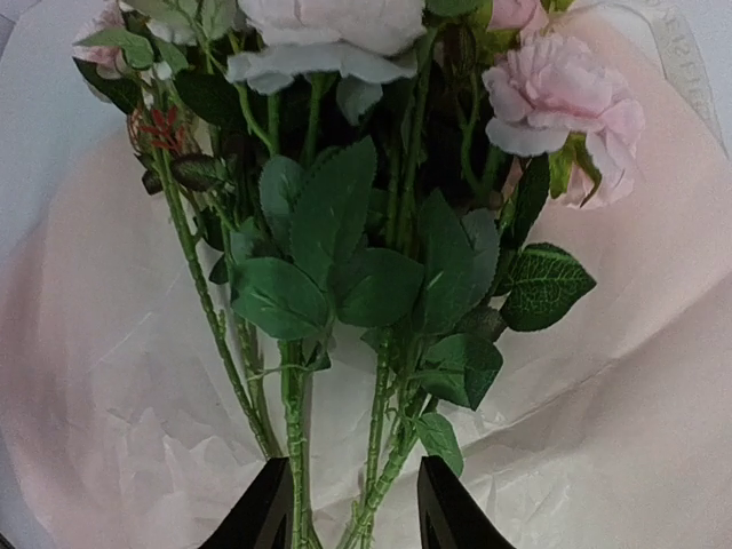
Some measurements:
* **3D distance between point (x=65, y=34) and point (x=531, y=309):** 47.5 cm
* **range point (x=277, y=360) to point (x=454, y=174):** 12.5 cm
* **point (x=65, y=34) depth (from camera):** 27.7 cm
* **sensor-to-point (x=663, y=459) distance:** 14.5 cm
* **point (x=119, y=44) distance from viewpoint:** 15.1 cm
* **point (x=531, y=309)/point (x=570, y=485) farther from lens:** point (x=570, y=485)
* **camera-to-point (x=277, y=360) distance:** 19.6 cm
